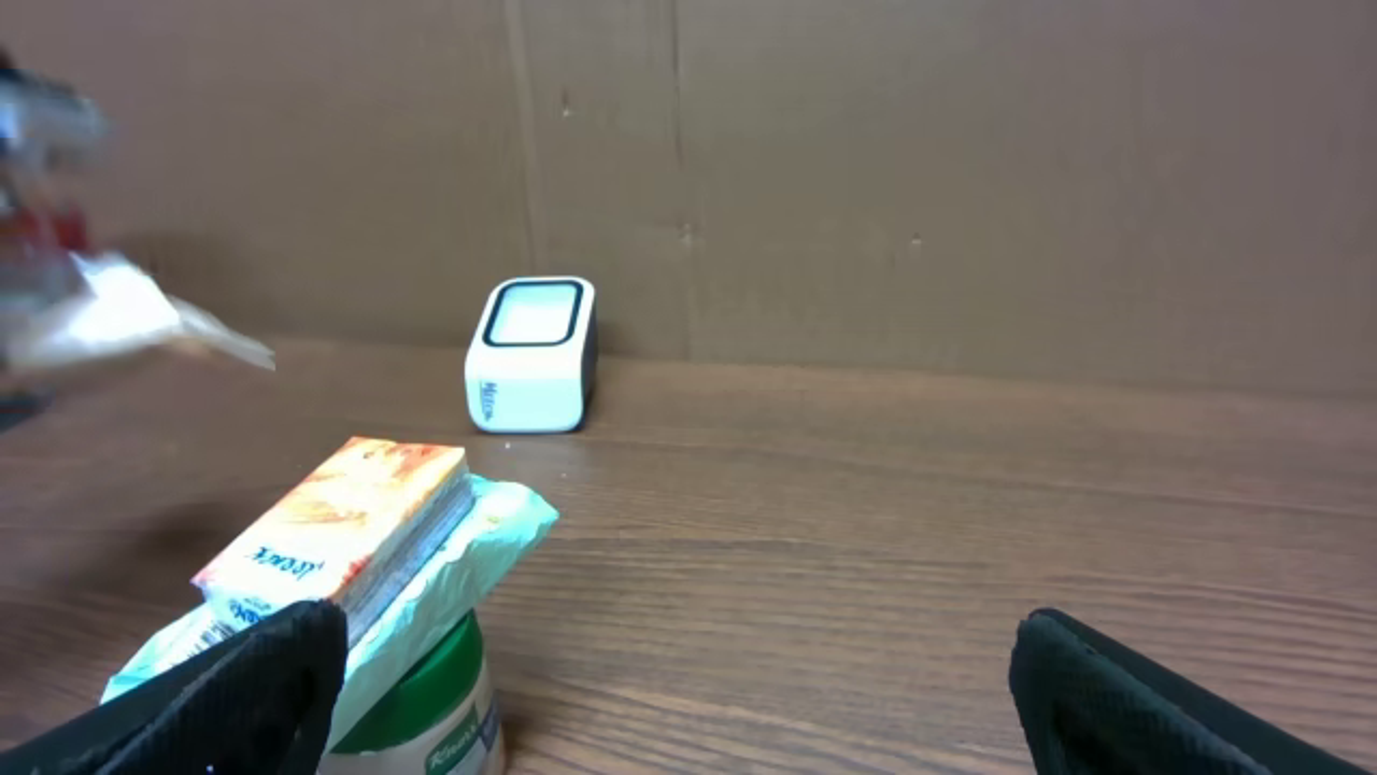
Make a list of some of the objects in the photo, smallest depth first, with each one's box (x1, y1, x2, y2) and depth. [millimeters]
- green and white jar: [318, 614, 506, 775], 234 mm
- light blue plastic packet: [101, 476, 557, 749], 254 mm
- white cube device: [465, 278, 596, 433], 522 mm

